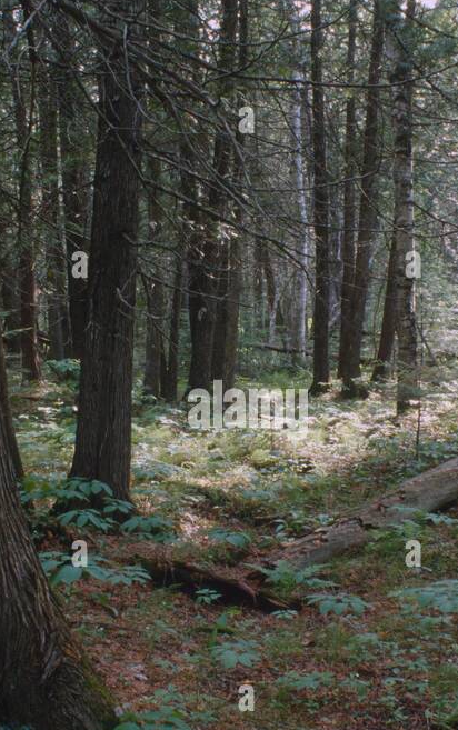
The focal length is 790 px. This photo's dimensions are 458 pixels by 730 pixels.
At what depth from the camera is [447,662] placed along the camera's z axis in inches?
205

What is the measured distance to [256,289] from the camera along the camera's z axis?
27564 mm

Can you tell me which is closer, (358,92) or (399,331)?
(399,331)

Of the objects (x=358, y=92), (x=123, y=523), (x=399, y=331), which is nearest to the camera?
(x=123, y=523)

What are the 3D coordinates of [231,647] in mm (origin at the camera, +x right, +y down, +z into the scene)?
(18, 1821, 4881)

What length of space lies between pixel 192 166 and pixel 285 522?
13.5 ft

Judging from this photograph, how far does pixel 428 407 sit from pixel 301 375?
7.10m

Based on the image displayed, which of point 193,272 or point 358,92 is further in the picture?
point 358,92

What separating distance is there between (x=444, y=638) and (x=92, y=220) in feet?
15.5

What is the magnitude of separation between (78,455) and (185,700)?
354cm

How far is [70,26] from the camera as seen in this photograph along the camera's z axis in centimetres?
592

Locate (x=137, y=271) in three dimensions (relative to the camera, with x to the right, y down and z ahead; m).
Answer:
(-0.82, -0.81, 7.25)

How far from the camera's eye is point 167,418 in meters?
13.2

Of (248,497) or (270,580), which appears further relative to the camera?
(248,497)

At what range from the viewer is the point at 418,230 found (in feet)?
42.3

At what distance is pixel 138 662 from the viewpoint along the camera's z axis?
189 inches

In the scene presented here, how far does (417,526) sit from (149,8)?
17.4 ft

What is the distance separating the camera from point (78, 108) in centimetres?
736

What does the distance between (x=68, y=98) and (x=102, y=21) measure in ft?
3.86

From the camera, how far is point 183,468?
10.2 metres

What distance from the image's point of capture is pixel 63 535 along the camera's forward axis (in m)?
6.60

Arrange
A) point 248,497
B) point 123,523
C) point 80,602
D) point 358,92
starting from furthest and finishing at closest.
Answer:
point 358,92 → point 248,497 → point 123,523 → point 80,602

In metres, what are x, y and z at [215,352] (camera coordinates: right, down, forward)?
(-0.25, -0.18, 14.50)
